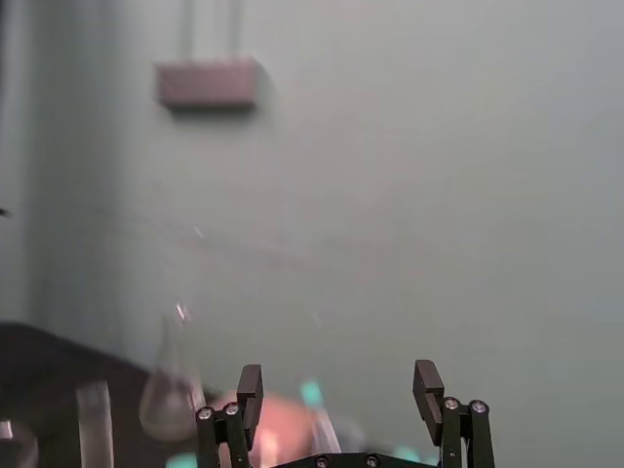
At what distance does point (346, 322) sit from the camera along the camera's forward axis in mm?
696

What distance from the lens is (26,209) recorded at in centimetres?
85.9

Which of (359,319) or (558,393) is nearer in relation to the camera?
(558,393)

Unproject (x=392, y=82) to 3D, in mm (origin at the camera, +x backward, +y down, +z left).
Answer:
(-617, -255, -124)

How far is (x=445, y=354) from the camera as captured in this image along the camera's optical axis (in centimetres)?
60.7

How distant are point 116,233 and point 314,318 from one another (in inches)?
18.18

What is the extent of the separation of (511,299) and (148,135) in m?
0.73

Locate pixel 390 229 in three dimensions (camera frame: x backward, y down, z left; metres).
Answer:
(-0.649, -0.018, -0.126)

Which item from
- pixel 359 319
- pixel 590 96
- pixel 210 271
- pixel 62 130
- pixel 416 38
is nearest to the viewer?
pixel 590 96

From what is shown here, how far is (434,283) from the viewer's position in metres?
0.61

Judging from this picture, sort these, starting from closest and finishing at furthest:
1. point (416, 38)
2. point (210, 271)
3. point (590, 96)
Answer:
point (590, 96) < point (416, 38) < point (210, 271)

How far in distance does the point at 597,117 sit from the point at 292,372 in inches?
24.46

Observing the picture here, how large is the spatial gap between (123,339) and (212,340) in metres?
0.22

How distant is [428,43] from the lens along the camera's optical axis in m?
0.59

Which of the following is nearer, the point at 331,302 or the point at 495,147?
the point at 495,147

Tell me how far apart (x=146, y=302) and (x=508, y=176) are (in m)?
0.72

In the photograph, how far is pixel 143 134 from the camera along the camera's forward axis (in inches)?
30.92

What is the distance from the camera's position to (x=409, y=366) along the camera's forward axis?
641mm

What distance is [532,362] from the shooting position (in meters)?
0.54

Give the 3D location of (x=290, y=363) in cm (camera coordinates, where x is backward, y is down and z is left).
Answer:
(-72.5, 23.3, 4.8)

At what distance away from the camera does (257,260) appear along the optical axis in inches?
29.01

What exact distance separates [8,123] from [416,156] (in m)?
0.87
